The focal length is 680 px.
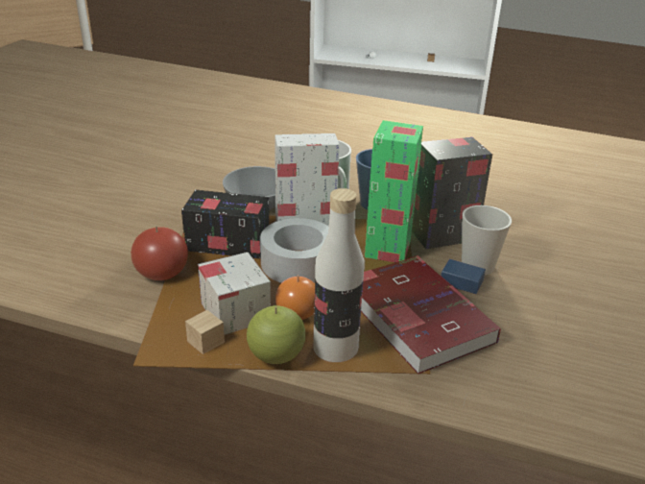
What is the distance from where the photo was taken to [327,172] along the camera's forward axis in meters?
1.06

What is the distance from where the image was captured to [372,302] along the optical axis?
947mm

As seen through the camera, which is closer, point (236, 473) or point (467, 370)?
point (467, 370)

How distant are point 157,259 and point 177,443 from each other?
2.803 feet

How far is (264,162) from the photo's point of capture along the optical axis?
4.495 ft

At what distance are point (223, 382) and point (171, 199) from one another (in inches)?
30.55

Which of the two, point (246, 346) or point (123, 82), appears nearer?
point (246, 346)

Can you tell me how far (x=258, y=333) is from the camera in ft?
2.76

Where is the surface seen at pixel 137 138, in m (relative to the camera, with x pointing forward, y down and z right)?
(1.446, -0.217, -0.387)

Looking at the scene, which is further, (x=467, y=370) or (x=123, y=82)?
(x=123, y=82)

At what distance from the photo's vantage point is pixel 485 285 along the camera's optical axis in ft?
3.40

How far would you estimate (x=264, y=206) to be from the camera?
1067mm

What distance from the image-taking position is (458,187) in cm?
106.9

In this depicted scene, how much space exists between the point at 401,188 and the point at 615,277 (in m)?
0.38

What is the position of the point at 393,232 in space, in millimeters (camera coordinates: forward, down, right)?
(1051, -14, 110)

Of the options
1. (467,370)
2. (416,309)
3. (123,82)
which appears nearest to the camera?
(467,370)

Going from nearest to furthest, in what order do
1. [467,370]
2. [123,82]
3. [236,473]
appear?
1. [467,370]
2. [236,473]
3. [123,82]

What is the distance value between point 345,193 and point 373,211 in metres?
0.26

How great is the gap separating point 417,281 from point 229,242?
0.981 feet

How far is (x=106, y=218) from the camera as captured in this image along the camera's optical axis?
117.2 centimetres

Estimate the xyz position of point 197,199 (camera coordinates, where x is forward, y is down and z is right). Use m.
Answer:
(1.079, -0.067, -0.197)

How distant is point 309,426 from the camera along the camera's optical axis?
1733mm

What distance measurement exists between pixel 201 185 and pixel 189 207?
0.758ft
